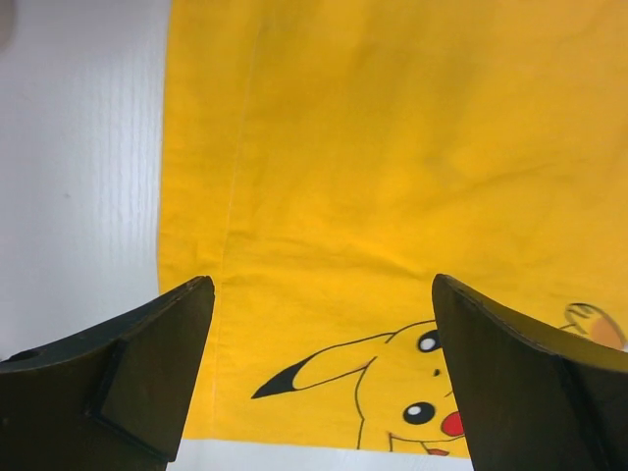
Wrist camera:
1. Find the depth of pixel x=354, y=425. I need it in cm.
34.9 centimeters, roughly.
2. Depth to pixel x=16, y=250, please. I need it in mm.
Close to 256 millimeters.
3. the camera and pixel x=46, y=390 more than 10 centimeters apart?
no
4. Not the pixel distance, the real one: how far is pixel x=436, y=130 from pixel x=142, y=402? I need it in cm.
I'd say 20.7 centimeters.
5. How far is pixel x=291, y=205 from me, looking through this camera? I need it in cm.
Its depth is about 24.8 centimeters.
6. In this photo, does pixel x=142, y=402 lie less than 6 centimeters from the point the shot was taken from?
no
